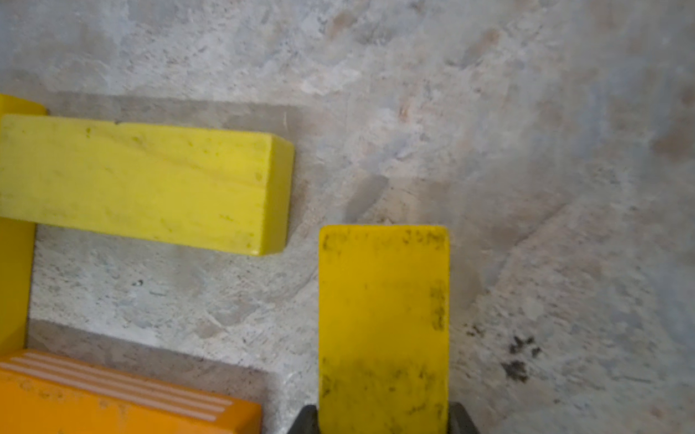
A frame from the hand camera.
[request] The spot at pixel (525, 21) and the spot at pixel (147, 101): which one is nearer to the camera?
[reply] the spot at pixel (525, 21)
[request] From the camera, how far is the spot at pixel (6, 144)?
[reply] 12.1 cm
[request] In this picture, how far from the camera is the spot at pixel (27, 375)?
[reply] 12.2 cm
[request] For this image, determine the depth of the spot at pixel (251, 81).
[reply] 11.7 cm
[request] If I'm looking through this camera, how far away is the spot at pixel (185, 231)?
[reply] 10.3 cm
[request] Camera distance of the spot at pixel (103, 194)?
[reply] 11.1 cm
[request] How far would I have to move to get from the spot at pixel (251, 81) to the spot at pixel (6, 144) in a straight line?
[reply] 7.5 cm
